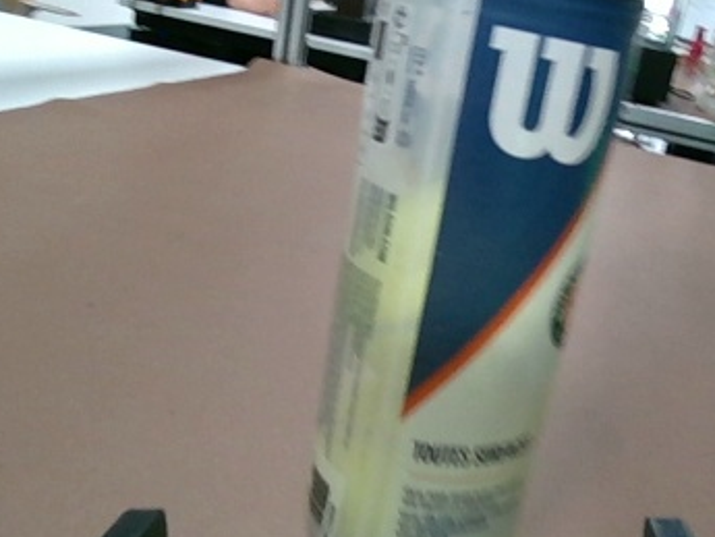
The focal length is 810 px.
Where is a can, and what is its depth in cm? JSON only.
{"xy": [471, 272], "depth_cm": 21.4}
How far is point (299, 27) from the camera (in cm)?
131.0
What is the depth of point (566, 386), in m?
0.45
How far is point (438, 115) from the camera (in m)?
0.20
